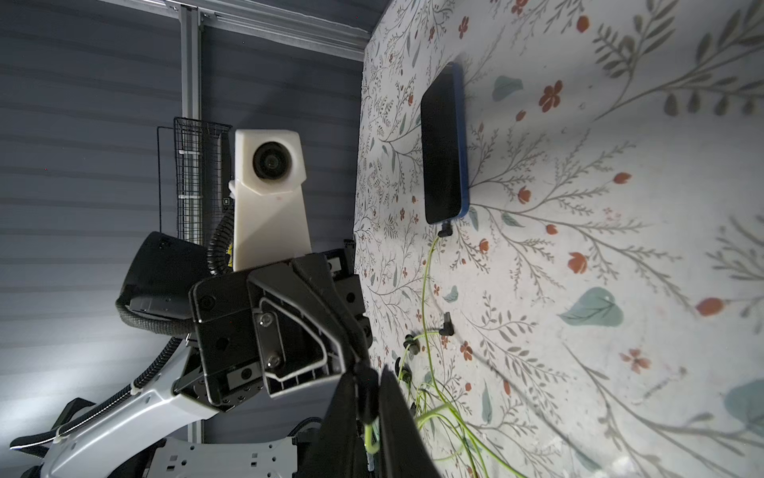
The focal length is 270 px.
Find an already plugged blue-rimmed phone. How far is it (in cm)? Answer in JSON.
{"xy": [444, 144], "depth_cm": 27.3}
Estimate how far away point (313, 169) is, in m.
0.679
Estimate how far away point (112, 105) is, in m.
0.530
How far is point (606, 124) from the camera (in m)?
0.141
